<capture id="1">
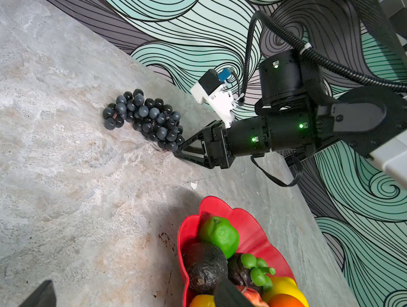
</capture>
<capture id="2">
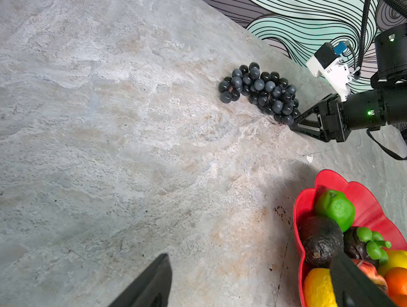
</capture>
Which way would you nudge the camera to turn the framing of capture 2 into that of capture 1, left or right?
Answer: right
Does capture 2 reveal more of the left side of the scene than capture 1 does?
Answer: yes
